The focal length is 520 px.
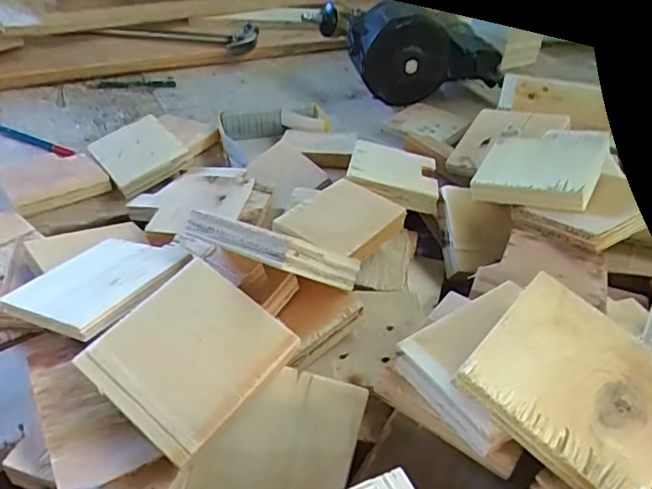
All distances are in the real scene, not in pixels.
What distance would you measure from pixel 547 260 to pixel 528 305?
5.13 inches

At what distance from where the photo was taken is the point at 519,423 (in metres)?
0.23

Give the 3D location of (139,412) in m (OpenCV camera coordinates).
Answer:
(-0.096, 0.086, 0.268)

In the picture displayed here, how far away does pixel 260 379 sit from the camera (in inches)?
11.24

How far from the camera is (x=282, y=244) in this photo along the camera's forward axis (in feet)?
1.00

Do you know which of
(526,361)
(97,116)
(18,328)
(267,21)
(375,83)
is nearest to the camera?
(526,361)

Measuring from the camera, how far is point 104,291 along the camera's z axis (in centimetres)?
33.0

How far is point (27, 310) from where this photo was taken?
322mm

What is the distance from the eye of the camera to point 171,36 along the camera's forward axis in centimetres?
80.3

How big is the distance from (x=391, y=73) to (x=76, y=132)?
16.62 inches

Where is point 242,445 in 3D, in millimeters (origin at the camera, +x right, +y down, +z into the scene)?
(-47, 112, 292)

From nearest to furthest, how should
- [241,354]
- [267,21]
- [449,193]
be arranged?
[241,354]
[449,193]
[267,21]

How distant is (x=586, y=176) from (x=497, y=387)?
24.8cm

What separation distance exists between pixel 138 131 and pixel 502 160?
0.39 m

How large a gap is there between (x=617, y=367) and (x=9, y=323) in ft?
1.25

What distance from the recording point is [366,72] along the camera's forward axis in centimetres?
74.6

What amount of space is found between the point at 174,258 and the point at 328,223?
0.392 feet

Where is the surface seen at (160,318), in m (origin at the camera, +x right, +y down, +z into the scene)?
(-0.094, 0.042, 0.297)

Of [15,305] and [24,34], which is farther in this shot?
[24,34]

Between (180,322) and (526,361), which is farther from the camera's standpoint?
(180,322)

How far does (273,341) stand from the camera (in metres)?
0.29

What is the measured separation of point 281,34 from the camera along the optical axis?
0.94 meters

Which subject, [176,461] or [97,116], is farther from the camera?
[97,116]
